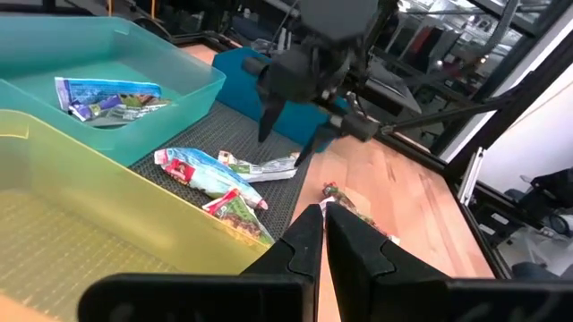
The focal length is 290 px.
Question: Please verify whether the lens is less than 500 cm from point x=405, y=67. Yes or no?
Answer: Yes

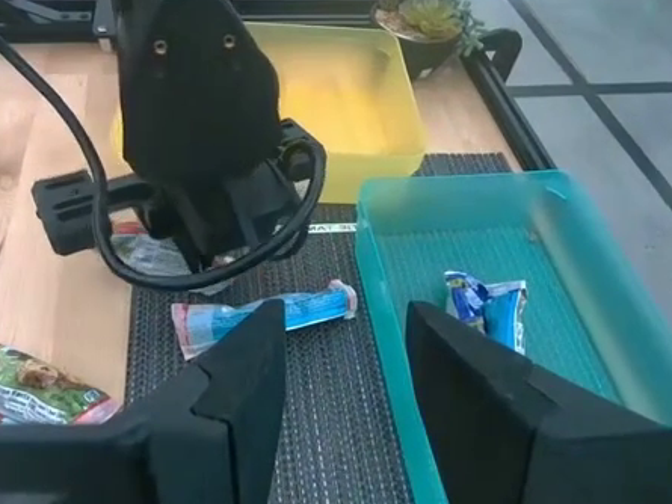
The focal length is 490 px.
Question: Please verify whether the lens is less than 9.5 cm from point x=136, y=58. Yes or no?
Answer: No

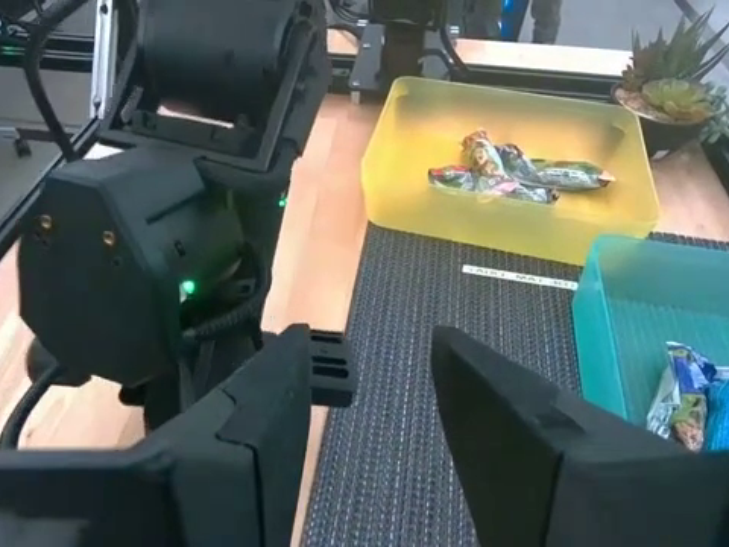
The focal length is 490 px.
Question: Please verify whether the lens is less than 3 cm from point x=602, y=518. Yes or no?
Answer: No

